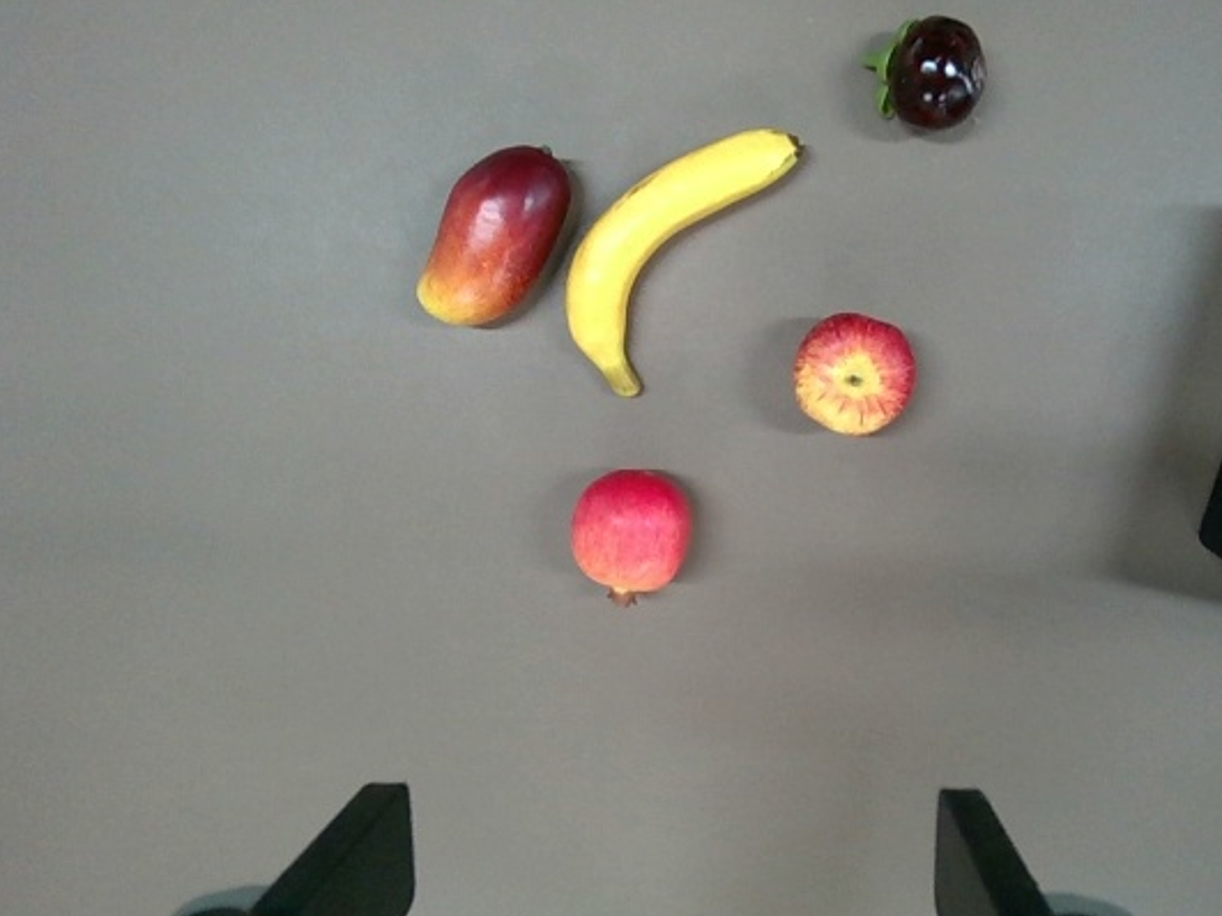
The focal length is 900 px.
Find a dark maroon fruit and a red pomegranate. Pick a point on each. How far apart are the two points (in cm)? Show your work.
Dark maroon fruit: pixel (935, 72), depth ≈ 50.6 cm
Red pomegranate: pixel (634, 535), depth ≈ 54.9 cm
Gap across the image ≈ 31.9 cm
Depth gap = 54.9 − 50.6 = 4.3 cm
Distance = √(gap across the image² + depth gap²) = √(31.9² + 4.3²) = 32.2 cm
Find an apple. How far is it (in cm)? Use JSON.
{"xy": [852, 376], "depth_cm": 52.7}
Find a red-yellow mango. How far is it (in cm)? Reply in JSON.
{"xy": [495, 238], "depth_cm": 52.7}
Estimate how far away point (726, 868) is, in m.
0.660
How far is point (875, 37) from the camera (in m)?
0.549
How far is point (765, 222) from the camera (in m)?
0.573
